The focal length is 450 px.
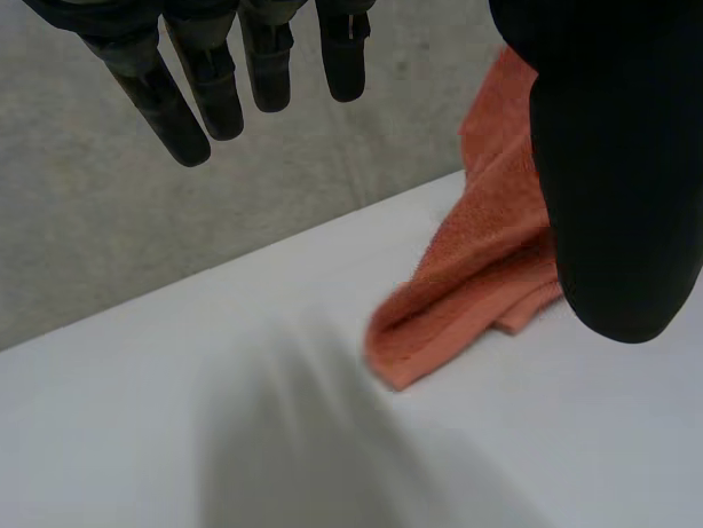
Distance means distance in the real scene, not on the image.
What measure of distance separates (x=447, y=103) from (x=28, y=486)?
0.550 metres

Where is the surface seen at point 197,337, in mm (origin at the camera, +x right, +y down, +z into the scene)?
(-127, 61, 371)

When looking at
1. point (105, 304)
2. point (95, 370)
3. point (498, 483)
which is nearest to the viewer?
point (498, 483)

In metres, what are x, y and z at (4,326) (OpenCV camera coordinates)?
(-0.384, 0.070, 0.497)

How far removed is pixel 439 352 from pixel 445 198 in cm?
29.6

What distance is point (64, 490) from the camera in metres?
0.243

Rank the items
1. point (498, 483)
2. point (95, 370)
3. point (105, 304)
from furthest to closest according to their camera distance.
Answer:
1. point (105, 304)
2. point (95, 370)
3. point (498, 483)

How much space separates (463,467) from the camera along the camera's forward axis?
0.204 metres

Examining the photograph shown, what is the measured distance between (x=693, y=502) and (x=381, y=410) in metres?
0.139

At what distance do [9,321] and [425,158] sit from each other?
20.65 inches

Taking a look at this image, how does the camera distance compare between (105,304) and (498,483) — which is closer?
(498,483)

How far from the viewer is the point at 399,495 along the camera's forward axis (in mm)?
199

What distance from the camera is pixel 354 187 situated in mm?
570

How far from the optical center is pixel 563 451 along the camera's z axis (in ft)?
0.656

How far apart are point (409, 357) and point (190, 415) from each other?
5.50 inches

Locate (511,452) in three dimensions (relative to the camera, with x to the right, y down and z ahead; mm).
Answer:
(74, 88, 205)

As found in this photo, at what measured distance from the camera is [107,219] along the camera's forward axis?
49.5 cm

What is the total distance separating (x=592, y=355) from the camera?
0.246m

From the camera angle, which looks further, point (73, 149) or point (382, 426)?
point (73, 149)

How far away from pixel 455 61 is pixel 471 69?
0.083 feet

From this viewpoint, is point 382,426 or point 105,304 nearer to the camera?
point 382,426

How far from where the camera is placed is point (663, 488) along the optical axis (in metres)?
0.176

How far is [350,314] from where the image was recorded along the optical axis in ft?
1.124
